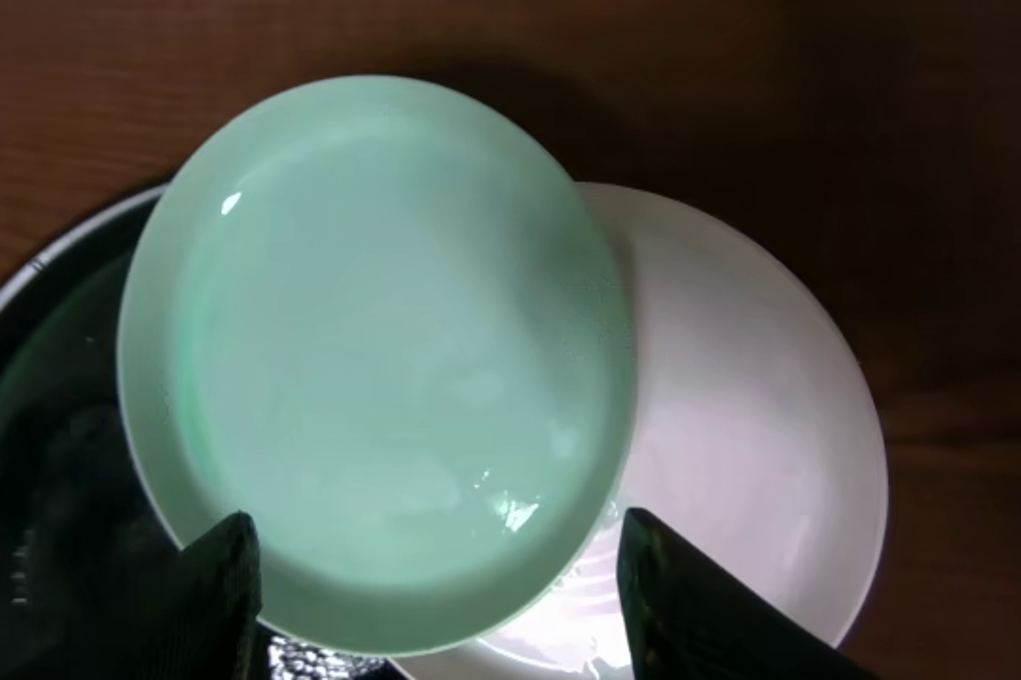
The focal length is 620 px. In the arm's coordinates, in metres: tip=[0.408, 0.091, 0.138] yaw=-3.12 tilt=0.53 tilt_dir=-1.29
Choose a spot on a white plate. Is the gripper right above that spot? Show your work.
White plate: at (756, 465)
Where the gripper would land: (484, 460)
Error right in the picture ≈ 0.089 m
Error up in the picture ≈ 0.004 m
Picture right, in the arm's axes = (cos(yaw), sin(yaw)) = (cos(-3.12), sin(-3.12)) = (-1.000, -0.022)
Picture up, in the arm's axes = (-sin(yaw), cos(yaw)) = (0.022, -1.000)
Move = error right * picture right + error up * picture up = 0.089 * (-1.000, -0.022) + 0.004 * (0.022, -1.000) = (-0.089, -0.006) m
Target = tip + move = (0.408, 0.091) + (-0.089, -0.006) = (0.319, 0.085) m
Distance to move = sqrt((-0.089)^2 + (-0.006)^2) = 0.089 m
Lined up (within 0.02 m)? 0.089 >= 0.02, so no
